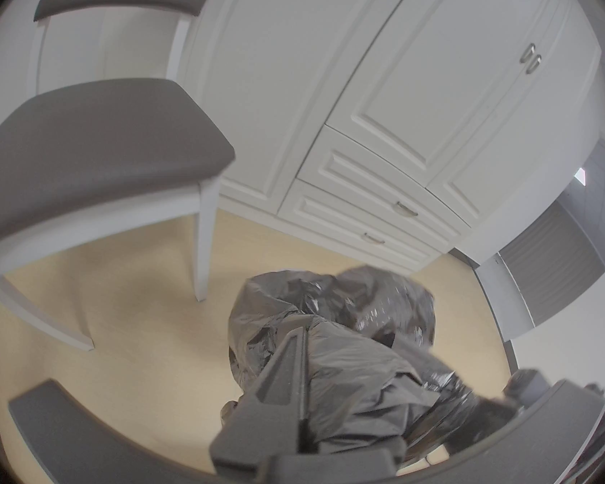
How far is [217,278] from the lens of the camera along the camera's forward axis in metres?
0.53

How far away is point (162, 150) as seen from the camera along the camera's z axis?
0.451ft

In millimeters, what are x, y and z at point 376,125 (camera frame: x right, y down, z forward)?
(199, -312, 429)

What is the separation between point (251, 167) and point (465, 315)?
5.457 feet

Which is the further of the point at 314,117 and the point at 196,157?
the point at 314,117

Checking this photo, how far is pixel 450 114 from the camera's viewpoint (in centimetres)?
36.3

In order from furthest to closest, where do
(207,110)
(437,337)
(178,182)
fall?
(437,337)
(207,110)
(178,182)

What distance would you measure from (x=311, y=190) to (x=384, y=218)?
11.49 inches

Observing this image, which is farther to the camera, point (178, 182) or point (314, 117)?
point (314, 117)

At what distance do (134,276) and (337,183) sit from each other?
663mm

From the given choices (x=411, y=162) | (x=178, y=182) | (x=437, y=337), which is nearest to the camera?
(x=178, y=182)

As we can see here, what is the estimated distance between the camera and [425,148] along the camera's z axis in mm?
454

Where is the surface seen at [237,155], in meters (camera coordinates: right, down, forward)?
(-0.199, -0.262, 0.523)

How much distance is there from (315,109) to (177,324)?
654 millimetres

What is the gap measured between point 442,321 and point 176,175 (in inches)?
52.18

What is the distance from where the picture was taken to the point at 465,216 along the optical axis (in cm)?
61.5

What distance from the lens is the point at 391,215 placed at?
64.7 cm

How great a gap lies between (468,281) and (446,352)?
1.16m

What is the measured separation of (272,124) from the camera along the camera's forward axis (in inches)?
17.60

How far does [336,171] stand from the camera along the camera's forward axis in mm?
540

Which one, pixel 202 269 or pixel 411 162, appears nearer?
pixel 202 269

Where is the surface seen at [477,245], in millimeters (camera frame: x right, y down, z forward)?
(1806, 44, 1486)

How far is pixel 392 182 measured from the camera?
1.796 feet
